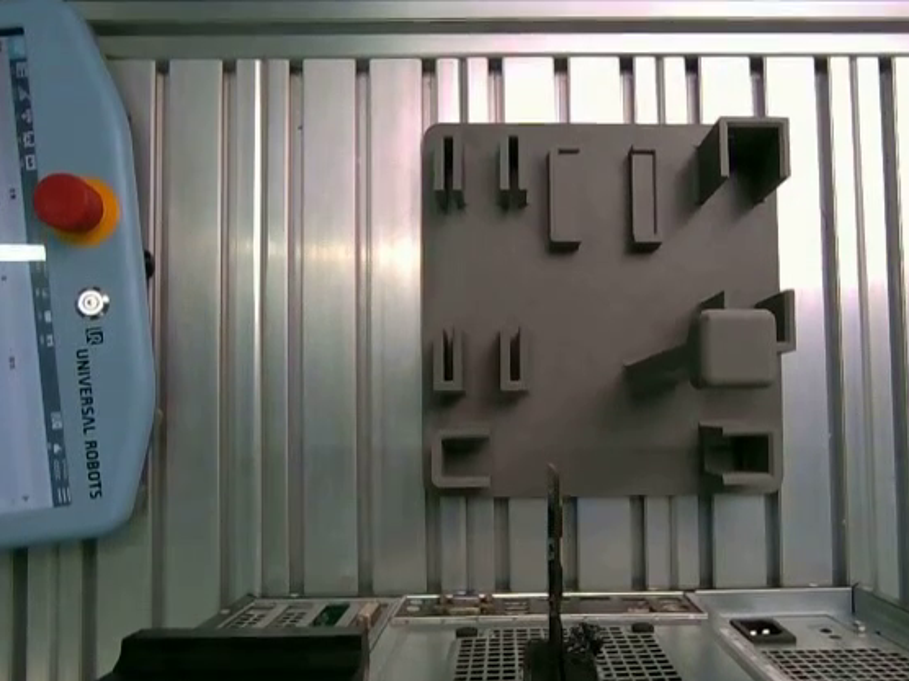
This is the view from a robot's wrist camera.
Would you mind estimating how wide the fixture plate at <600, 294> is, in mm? 203 millimetres
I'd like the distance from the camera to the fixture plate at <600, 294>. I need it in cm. 37.4 centimetres
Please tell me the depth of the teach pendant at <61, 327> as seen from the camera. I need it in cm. 34.0 centimetres
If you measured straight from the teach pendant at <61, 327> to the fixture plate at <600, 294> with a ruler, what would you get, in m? 0.294 metres
